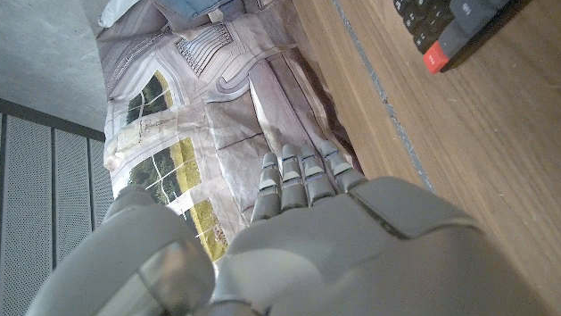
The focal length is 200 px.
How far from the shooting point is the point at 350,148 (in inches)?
23.07

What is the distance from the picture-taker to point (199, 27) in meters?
0.73

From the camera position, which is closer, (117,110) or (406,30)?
(406,30)

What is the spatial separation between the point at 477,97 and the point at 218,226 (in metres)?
0.54

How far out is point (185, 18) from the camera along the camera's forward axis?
823 mm

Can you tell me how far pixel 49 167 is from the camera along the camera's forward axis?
3.454 feet

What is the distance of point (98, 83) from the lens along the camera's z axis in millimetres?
1079

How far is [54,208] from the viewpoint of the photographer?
3.314ft

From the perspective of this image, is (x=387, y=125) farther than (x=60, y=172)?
No

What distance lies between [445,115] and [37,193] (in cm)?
161.7

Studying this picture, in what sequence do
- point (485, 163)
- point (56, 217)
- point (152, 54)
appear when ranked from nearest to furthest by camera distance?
point (485, 163)
point (152, 54)
point (56, 217)

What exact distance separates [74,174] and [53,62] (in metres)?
0.56

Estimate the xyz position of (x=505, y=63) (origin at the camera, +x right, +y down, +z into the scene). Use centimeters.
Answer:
(14.8, -5.7, 13.8)

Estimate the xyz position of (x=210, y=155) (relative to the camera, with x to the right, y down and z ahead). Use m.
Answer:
(-0.202, -0.005, 0.571)

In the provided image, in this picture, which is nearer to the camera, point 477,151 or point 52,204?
point 477,151

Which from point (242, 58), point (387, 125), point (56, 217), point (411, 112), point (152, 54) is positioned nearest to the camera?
point (411, 112)

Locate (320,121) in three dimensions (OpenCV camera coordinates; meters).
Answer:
(0.116, -0.096, 0.589)

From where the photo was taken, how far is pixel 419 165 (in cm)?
27.4

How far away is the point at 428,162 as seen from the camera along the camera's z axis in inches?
10.01

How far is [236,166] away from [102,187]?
1.20 metres

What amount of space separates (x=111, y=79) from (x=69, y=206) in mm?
777

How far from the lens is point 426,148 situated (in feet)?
0.81

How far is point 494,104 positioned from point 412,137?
0.12m
